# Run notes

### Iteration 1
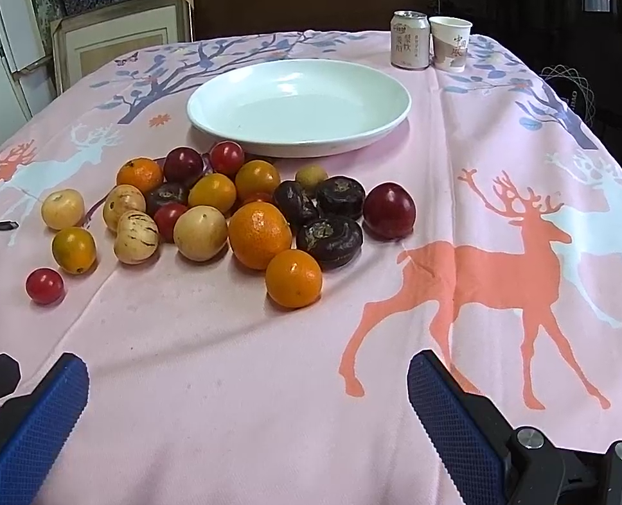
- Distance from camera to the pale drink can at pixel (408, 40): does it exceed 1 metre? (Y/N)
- N
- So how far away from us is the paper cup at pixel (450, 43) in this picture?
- 0.540 metres

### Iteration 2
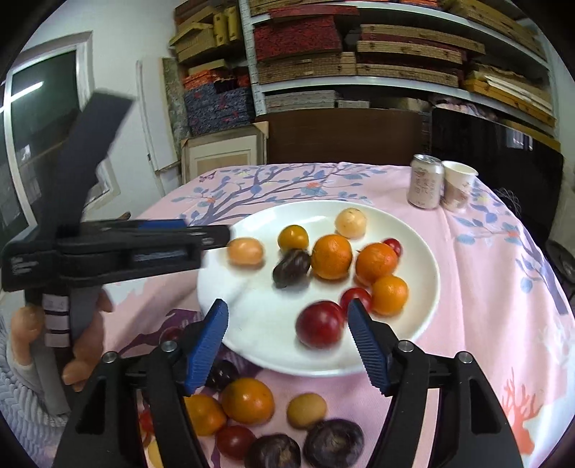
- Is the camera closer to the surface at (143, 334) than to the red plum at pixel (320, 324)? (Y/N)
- N
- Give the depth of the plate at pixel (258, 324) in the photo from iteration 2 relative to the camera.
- 0.199 metres
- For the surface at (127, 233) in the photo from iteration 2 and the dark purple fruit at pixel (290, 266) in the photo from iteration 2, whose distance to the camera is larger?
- the dark purple fruit at pixel (290, 266) in the photo from iteration 2
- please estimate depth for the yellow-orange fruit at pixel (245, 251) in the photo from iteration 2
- 0.244 metres
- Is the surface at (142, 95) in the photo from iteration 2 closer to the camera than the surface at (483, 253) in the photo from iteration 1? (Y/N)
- N
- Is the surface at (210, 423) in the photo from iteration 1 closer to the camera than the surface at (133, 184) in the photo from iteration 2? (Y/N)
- Y
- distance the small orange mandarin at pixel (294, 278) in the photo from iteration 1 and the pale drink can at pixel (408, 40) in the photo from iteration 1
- 0.490 metres
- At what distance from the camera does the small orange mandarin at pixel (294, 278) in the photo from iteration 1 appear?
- 0.243 metres
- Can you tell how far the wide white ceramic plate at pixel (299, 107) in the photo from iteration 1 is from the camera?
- 0.464 metres
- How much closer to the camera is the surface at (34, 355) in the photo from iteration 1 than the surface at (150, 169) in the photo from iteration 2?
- 0.954 metres
